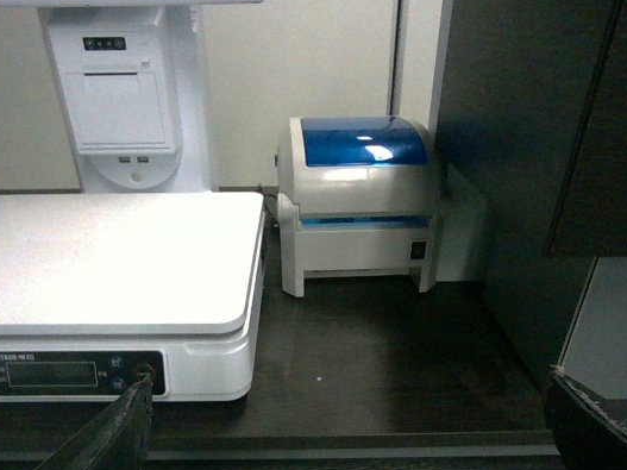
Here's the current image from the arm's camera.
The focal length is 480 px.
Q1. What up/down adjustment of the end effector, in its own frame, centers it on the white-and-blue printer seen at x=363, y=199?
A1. 9.6 cm down.

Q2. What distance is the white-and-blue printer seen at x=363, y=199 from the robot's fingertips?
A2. 40.1 cm.

